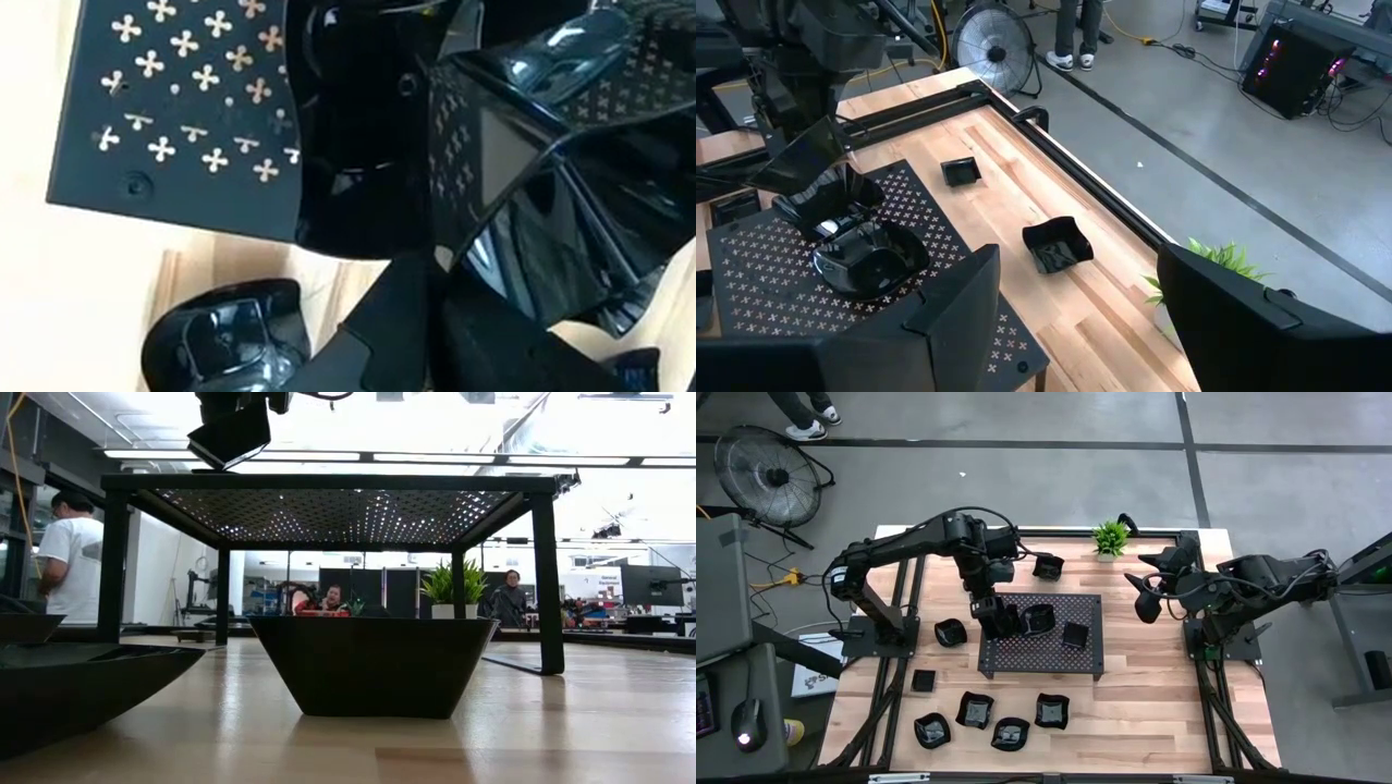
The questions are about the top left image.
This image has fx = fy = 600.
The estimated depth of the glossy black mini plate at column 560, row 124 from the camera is 86 mm.
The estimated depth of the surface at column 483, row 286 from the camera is 90 mm.
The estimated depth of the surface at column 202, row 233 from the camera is 342 mm.
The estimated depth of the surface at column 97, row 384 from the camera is 352 mm.
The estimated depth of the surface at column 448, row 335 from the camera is 84 mm.
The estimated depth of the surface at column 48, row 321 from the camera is 334 mm.
